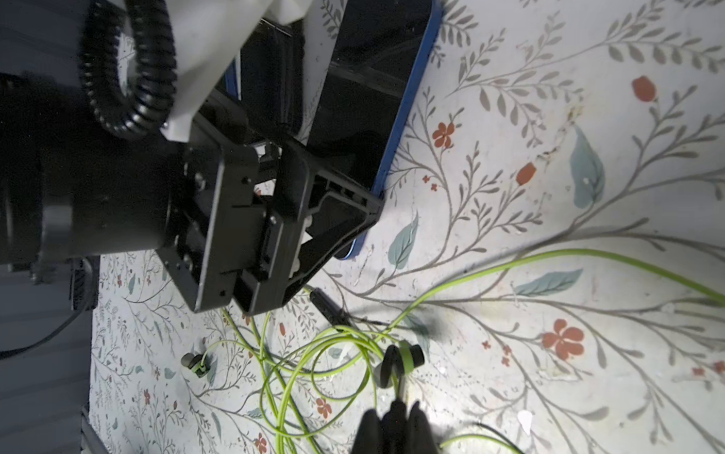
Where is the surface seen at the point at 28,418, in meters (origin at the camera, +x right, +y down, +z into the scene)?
(-0.517, 0.280, 0.596)

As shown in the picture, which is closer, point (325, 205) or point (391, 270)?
point (325, 205)

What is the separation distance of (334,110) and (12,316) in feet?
2.122

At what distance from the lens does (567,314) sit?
0.442 ft

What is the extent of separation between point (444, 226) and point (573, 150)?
0.066 metres

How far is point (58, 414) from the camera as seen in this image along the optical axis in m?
0.620

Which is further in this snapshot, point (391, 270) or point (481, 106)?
point (391, 270)

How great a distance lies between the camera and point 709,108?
10.6 centimetres

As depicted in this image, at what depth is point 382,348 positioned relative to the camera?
0.201m

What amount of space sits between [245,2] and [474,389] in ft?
0.575

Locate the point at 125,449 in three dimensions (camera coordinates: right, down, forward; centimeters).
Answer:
(-30.8, 27.4, 48.7)

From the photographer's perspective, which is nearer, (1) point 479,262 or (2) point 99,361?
(1) point 479,262

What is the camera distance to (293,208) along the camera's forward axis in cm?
14.4

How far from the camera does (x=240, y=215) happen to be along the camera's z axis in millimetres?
132

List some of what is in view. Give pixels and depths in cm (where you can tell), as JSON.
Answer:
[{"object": "blue-rimmed phone", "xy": [380, 69], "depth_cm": 19.7}, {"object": "bench", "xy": [722, 91], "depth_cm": 10.4}, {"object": "earbud", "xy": [401, 359]}]

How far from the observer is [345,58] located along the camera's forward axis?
8.47 inches

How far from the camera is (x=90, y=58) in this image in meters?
0.123

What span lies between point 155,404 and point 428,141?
0.432m
